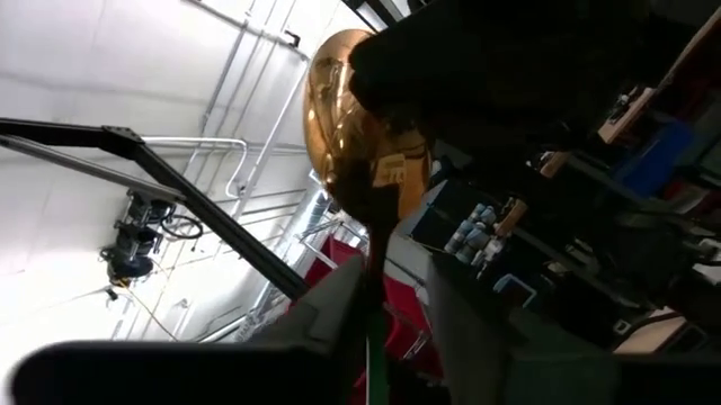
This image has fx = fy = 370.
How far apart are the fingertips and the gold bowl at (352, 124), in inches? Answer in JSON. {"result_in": 1.7}
